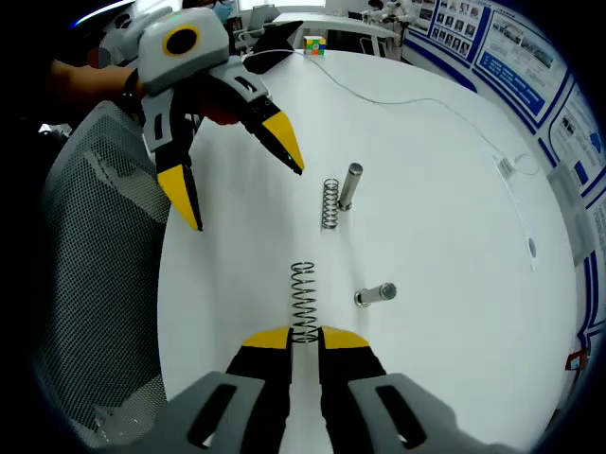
Estimate how far from the lens the spring near (303, 301) is. [inches] A rough figure will do. Say it as you would aloud.
Answer: seven inches
what is distance of the pin near (378, 294) to the camera
[inches] A rough figure will do. Say it as you would aloud.
Answer: five inches
From this vantage point, how far off is the surface at (384, 115) in inches? A rough figure will do. Say it as you would aloud.
Answer: eleven inches
In this picture, how far from the camera is the surface at (203, 165) in inches? A rough figure will do. Say it as you would aloud.
Answer: nine inches
What depth would a depth sensor at the camera report for the surface at (388, 184) in inches? A rough figure will do. Say it as you would aloud.
Answer: eight inches
Is the surface at (444, 187) out past 12 inches from the camera? True or false?
Answer: false
